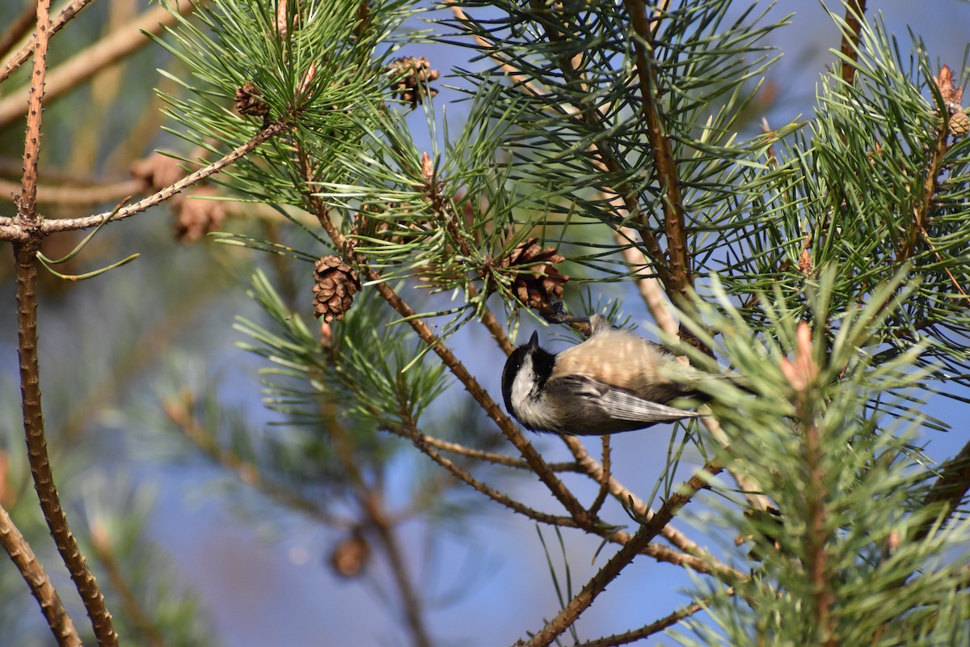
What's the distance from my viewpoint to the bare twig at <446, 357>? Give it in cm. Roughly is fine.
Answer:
53cm
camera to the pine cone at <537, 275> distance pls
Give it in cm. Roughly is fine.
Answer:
51cm
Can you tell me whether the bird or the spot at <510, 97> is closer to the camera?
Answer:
The spot at <510, 97>
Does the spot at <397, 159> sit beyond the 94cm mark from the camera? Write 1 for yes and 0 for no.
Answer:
0
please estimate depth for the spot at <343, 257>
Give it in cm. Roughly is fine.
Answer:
52cm
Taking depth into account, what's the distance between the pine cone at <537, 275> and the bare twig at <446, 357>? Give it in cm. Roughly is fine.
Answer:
5cm
